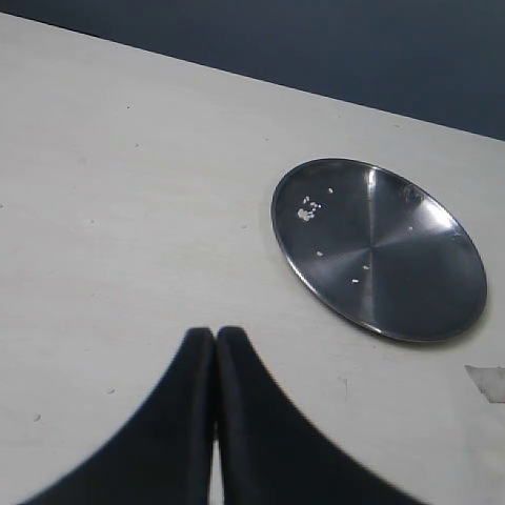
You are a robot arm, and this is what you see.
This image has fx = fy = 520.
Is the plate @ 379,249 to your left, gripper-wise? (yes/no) No.
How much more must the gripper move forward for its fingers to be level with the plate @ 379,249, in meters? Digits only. 0.320
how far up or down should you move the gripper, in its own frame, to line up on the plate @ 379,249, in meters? down by 0.105
